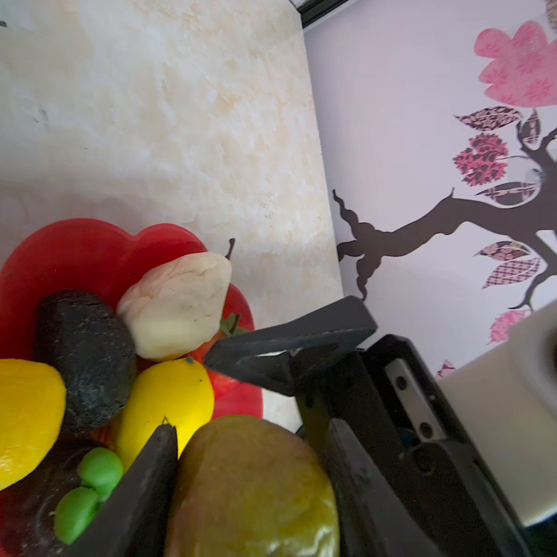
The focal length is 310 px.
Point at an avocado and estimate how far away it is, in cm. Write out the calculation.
Location: (82, 339)
Edges: (61, 291), (110, 419)
Apparent span = sqrt((110 - 61)^2 + (419 - 291)^2) = 137 px
True span ≈ 7.6 cm
Depth = focal length * true span / apparent span = 310 * 7.6 / 137 = 17.2 cm
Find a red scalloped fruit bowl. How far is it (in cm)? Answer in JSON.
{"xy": [79, 254], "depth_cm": 19.1}
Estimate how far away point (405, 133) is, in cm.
63.2
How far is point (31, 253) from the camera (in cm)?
16.2
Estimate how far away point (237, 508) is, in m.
0.07
